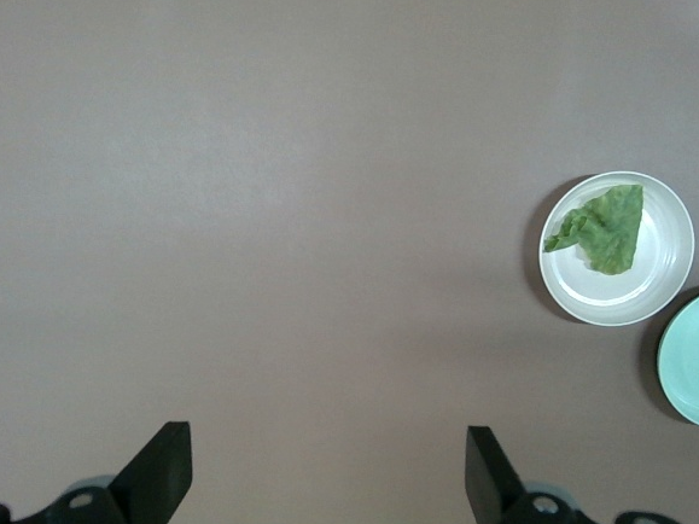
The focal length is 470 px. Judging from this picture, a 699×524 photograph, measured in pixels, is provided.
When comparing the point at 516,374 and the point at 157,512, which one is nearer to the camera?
the point at 157,512

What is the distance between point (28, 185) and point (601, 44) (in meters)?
0.76

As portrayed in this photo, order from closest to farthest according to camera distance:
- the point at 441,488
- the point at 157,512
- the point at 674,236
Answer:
the point at 157,512, the point at 674,236, the point at 441,488

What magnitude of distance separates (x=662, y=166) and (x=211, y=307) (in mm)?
619

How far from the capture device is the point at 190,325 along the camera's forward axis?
632 mm

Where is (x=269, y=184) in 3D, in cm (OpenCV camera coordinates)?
(-10.3, -10.1, 61.0)

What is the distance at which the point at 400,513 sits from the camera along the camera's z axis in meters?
0.65

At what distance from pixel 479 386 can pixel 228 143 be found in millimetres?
465

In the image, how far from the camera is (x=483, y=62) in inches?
23.19

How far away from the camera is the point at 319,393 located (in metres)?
0.64

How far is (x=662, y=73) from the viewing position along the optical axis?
58.5cm

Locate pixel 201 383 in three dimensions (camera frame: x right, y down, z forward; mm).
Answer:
(-203, 166, 640)

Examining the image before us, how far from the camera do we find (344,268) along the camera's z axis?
0.62 meters

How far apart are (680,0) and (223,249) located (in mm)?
655

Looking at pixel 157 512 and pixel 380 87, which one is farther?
pixel 380 87

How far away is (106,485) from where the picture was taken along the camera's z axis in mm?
114

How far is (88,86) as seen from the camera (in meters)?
0.60

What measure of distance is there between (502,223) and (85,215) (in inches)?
21.58

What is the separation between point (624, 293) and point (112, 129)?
0.70 metres

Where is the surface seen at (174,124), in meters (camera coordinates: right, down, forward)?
(-0.224, -0.175, 0.605)

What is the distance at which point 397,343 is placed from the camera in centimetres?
62.8

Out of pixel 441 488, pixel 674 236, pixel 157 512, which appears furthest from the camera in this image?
pixel 441 488
